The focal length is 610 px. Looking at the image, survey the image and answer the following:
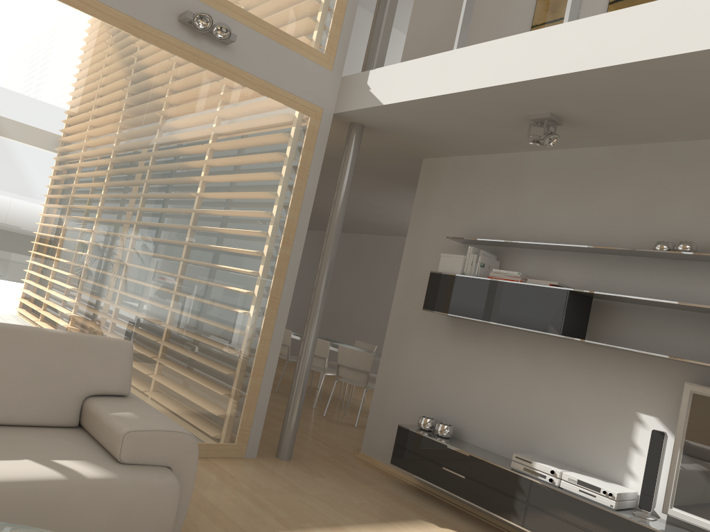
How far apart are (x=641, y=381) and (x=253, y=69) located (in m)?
3.27

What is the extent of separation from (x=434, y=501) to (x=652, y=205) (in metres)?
2.55

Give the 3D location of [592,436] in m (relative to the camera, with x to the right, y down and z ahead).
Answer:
(1.49, 1.07, 3.86)

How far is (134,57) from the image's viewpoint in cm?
380

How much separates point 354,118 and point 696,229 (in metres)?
2.51

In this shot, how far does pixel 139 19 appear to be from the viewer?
3795 millimetres

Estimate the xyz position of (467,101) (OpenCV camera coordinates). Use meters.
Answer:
(0.72, -1.06, 3.95)

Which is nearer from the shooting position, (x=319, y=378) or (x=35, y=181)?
(x=35, y=181)

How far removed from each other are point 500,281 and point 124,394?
2.53 m

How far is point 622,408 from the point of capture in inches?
148

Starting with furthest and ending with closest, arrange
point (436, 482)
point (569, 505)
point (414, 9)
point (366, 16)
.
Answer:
point (366, 16) → point (414, 9) → point (436, 482) → point (569, 505)

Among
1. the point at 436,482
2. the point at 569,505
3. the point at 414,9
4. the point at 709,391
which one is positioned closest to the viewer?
the point at 709,391

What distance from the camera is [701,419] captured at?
335 centimetres

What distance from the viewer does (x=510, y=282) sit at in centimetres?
420

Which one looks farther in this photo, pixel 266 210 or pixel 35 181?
pixel 266 210

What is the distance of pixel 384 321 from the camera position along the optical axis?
10950 millimetres

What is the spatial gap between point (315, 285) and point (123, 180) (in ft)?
5.45

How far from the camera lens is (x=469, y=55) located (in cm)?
382

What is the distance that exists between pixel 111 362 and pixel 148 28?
6.96ft

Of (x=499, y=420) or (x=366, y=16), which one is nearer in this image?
(x=499, y=420)

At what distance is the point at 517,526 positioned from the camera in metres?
3.79

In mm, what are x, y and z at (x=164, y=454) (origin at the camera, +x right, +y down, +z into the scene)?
(-811, 805, 2619)

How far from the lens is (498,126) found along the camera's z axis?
14.1 ft
